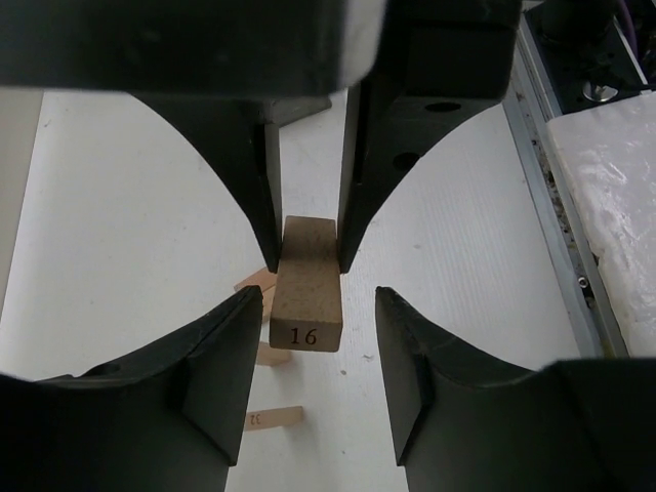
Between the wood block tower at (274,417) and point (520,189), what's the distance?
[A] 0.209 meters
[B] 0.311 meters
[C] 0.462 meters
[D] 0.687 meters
[B]
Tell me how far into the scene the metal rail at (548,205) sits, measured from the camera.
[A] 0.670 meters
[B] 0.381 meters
[B]
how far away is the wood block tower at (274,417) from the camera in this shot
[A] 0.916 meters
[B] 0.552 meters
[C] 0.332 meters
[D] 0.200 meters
[C]
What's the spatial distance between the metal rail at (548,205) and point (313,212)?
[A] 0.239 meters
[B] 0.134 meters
[A]
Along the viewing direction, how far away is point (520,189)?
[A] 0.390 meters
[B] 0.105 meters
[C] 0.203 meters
[A]
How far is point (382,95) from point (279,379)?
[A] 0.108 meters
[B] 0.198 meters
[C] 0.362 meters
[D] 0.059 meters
[C]
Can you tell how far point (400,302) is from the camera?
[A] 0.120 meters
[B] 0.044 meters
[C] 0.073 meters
[A]
